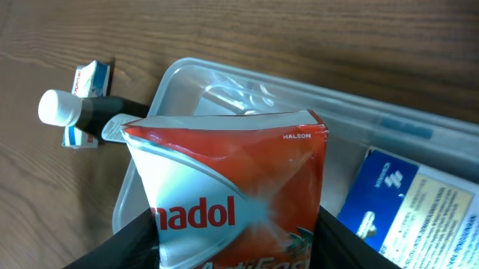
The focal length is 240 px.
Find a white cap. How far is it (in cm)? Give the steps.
Position in the image: (60, 104)
Opposite edges: (56, 124), (62, 91)
Apparent size = √((62 - 56)² + (124 - 91)²) = 34 px
True size ≈ 2.9 cm
Distance from the camera = focal length × true size / apparent size = 240 × 2.9 / 34 = 20.5 cm
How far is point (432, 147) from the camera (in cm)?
16.3
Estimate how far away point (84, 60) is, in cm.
39.0
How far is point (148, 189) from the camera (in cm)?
7.5
